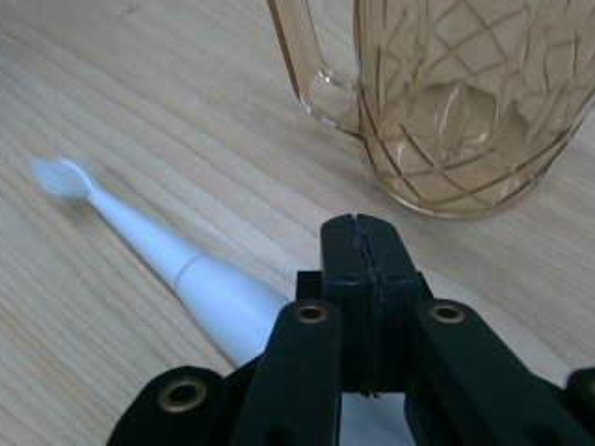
How far off is pixel (86, 313) from whoever took this picture in centimeters? Digits only. Answer: 14.4
From where this photo was taken, how far away is pixel (36, 160) in centimeters? Digits only. Answer: 18.3
Figure out the depth difference between pixel (214, 288) and the closer pixel (443, 78)
Measure in centimeters. Digits only. Answer: 2.6
